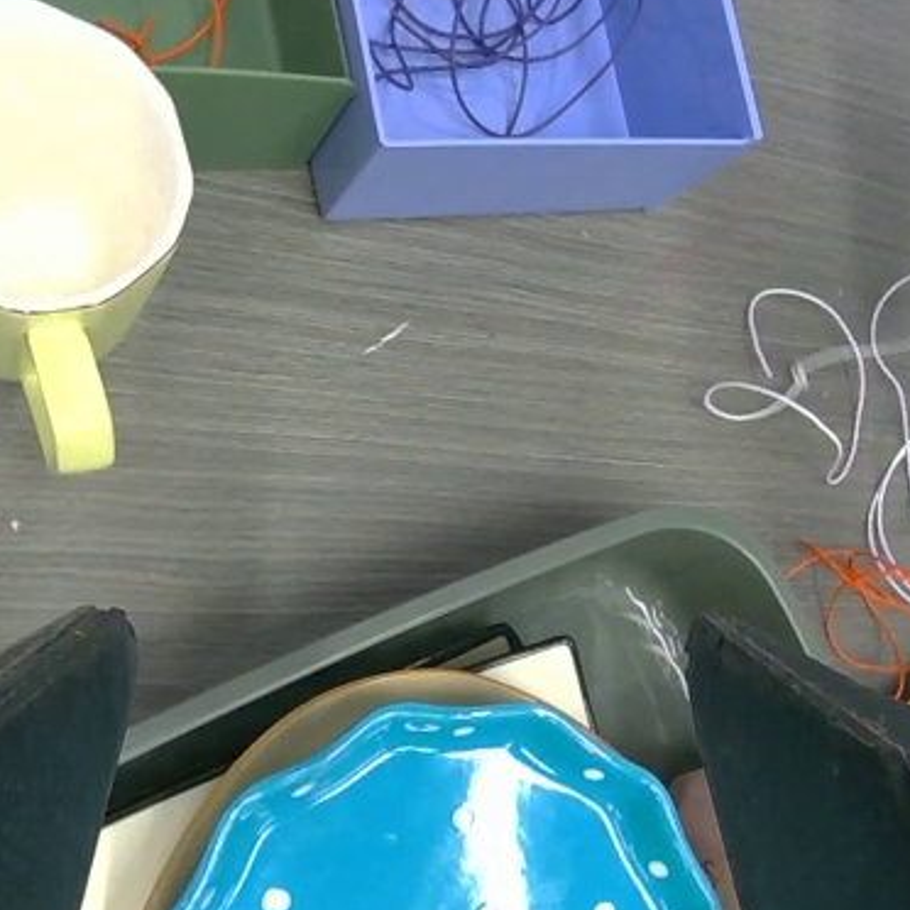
> Is my end effector aligned on the green box located at (258, 111) inside 0.04 m? Answer in JSON.
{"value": false}
> Is the tool tip left of the blue box located at (669, 116)? Answer in JSON.
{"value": true}
> What's the straight-line gap from fingertip to the cream mug located at (6, 143)? Answer in m. Answer in JSON.
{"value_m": 0.186}
> What's the remaining forward stroke to the blue box located at (669, 116)? Answer in m. Answer in JSON.
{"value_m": 0.323}
